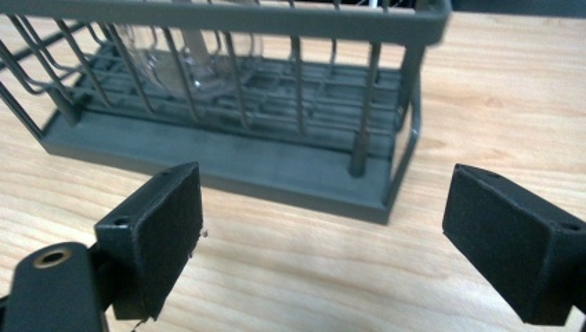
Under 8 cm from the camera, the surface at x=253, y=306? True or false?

false

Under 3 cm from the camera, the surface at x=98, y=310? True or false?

false

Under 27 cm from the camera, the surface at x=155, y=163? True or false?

true

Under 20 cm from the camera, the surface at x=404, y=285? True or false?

true

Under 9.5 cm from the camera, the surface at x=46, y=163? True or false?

false

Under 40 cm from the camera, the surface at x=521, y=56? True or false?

true

